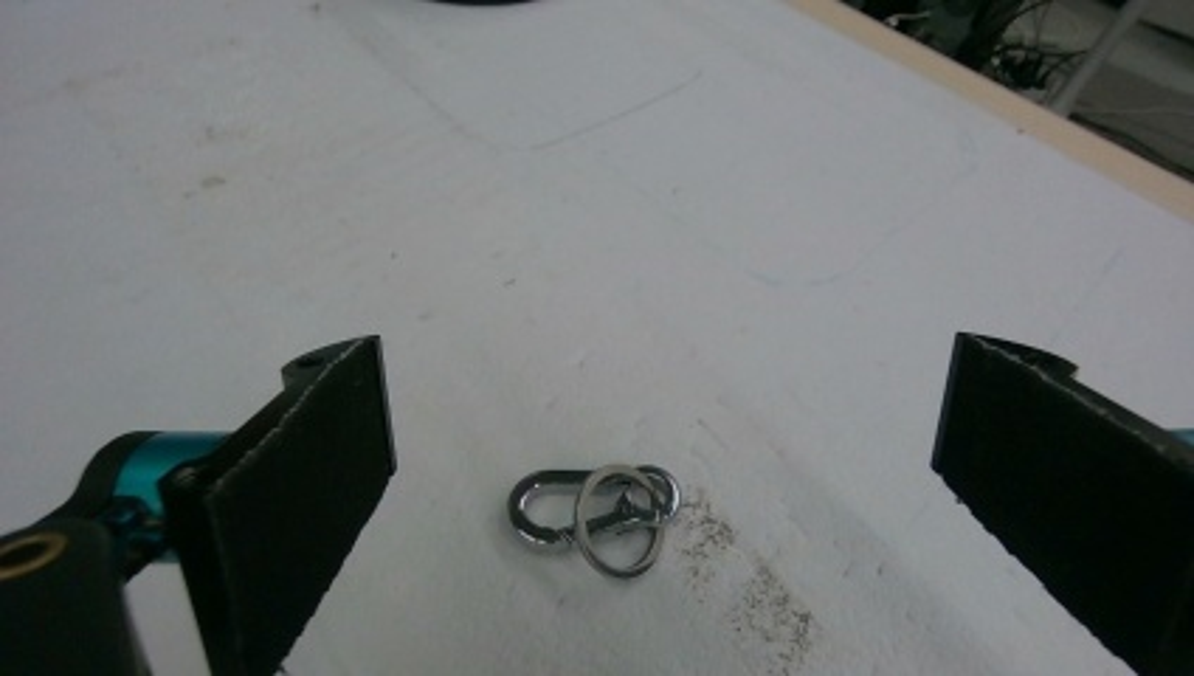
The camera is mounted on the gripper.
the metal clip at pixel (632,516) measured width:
2.5 cm
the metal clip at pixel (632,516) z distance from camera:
16.8 cm
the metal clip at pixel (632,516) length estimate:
4.4 cm
